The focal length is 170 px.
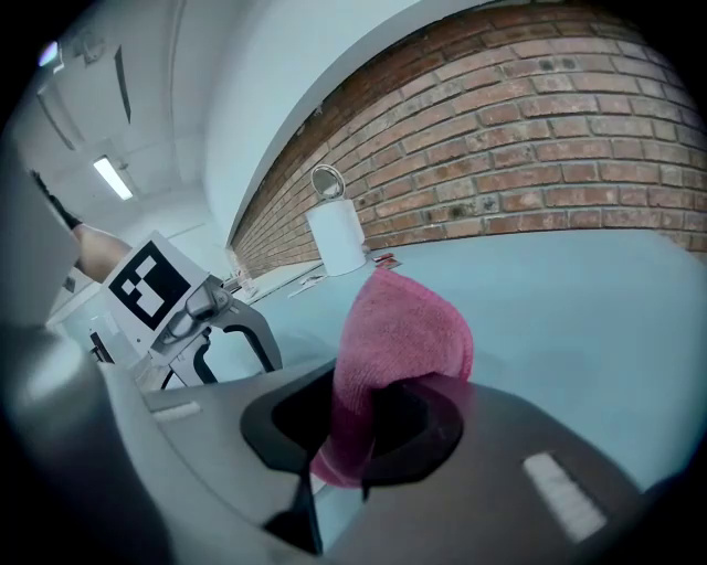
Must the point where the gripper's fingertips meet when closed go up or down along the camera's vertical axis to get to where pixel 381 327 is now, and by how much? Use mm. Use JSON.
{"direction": "up", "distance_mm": 26}

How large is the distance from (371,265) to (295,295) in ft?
0.81

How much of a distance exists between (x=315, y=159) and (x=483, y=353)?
2.935 ft

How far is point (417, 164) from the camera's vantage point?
1.440 ft

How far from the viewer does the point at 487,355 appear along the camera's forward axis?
0.397ft

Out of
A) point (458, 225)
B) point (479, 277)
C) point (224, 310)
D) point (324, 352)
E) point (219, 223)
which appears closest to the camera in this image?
point (224, 310)

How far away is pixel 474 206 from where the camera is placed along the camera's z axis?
0.39 meters

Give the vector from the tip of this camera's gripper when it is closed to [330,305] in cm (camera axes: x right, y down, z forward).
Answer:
(-4.4, 0.2, 23.9)

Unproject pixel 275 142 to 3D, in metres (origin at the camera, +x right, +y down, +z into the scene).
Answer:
(-0.392, -0.674, 0.643)

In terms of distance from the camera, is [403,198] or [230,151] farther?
[230,151]

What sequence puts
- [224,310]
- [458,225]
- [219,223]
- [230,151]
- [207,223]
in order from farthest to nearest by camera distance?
[207,223]
[219,223]
[230,151]
[458,225]
[224,310]

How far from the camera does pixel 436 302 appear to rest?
95mm

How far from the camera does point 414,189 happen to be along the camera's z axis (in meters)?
0.48

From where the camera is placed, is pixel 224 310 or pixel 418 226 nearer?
pixel 224 310

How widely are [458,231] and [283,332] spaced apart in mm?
537

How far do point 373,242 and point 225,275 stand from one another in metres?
3.57

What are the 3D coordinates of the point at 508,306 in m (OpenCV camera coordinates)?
(0.187, 0.033, 0.160)

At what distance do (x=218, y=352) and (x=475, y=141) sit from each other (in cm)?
81.8

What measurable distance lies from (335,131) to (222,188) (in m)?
1.68

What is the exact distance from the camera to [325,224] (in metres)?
0.48

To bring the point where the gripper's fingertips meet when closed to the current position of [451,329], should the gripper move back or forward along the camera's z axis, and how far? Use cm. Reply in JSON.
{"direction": "back", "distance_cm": 1.8}

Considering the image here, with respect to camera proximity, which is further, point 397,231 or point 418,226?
point 397,231

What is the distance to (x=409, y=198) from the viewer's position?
19.94 inches

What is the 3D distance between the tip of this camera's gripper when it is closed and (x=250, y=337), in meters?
0.13

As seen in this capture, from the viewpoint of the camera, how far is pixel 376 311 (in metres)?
0.10

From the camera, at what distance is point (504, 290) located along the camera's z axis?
186 mm

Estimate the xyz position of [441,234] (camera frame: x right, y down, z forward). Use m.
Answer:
(0.275, -0.143, 0.490)
